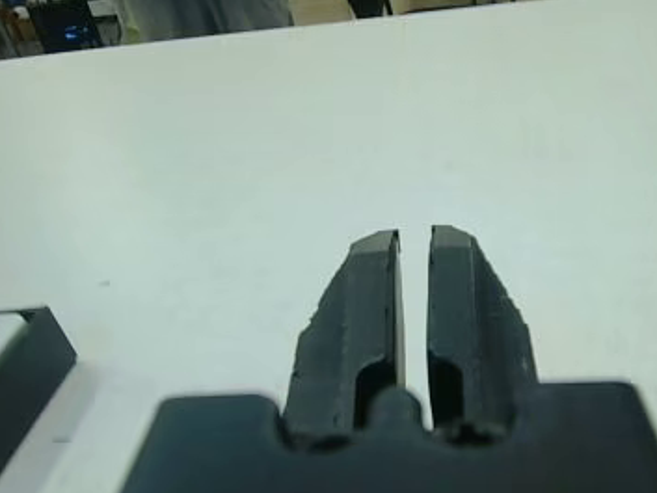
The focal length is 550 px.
1. From the camera, how far is the spot at pixel 613,279?
A: 8 centimetres
B: 17 centimetres
B
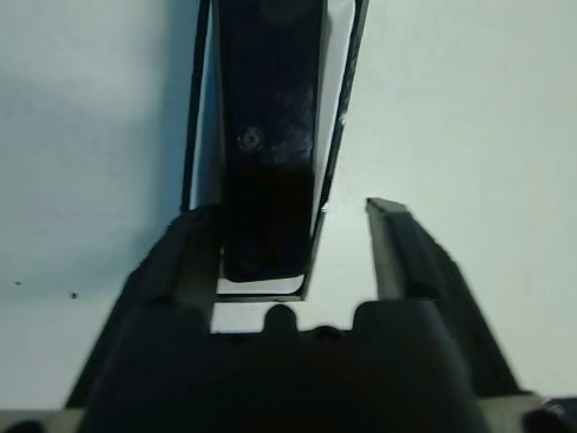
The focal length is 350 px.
2. From the camera, how far is the black bar at 268,100?
A: 5 centimetres
B: 10 centimetres
B
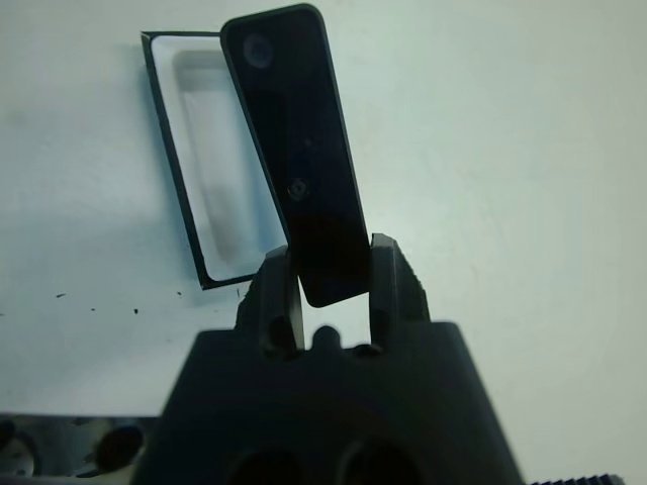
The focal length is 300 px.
3. From the camera, how far is the white-lined box at 203,152?
A: 131 centimetres
B: 15 centimetres
C: 63 centimetres
D: 31 centimetres
B
